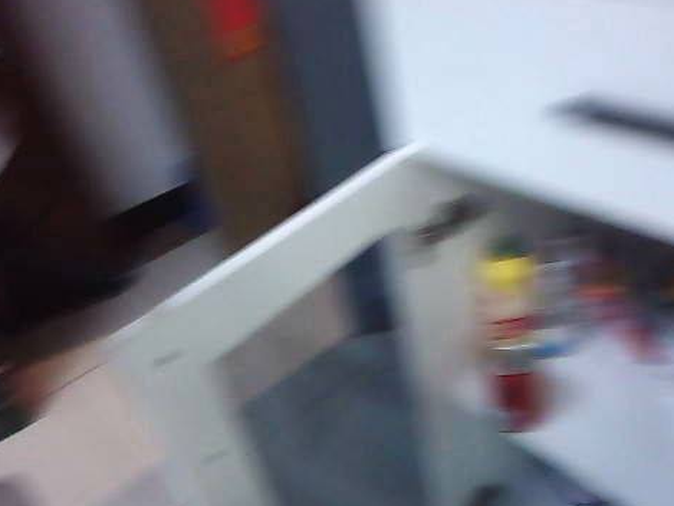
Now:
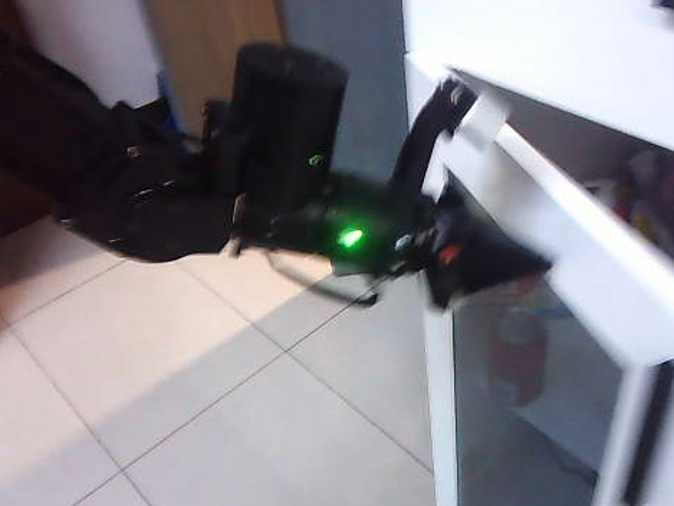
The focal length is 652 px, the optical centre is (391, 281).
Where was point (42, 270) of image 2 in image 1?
[77, 344]
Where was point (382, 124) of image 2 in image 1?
hidden
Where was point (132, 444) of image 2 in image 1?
[165, 500]
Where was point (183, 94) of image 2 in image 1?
[206, 178]
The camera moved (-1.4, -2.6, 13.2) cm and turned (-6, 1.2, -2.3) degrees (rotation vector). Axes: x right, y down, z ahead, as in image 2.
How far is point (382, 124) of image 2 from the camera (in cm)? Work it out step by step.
Same point in image 1: hidden, so can't triangulate
Estimated depth ≈ 139.6 cm
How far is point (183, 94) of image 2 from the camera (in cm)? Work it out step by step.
Same point in image 1: (206, 178)
Lens distortion: small
With the camera's turn undone = (206, 178) rotated by (6, -1.2, 2.3) degrees = (192, 98)
Disparity in x = 192 − 183 = 9 px, too small to triangulate
Estimated depth ≈ 177.9 cm
